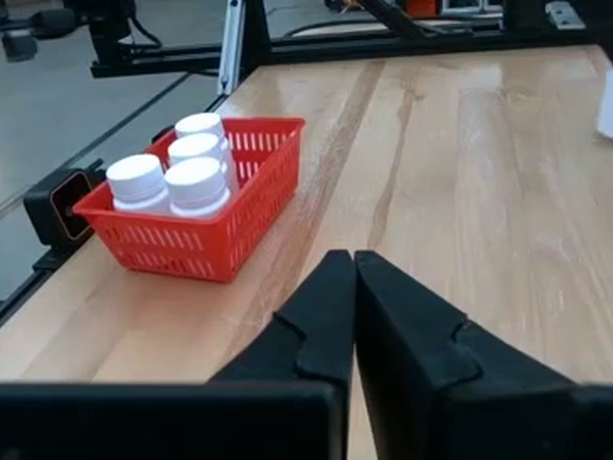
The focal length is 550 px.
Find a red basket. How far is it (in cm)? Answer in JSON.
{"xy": [170, 245], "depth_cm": 34.7}
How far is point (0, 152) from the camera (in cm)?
292.2
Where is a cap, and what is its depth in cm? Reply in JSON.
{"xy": [133, 174], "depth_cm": 34.8}
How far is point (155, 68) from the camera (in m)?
0.847
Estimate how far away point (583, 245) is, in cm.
33.4
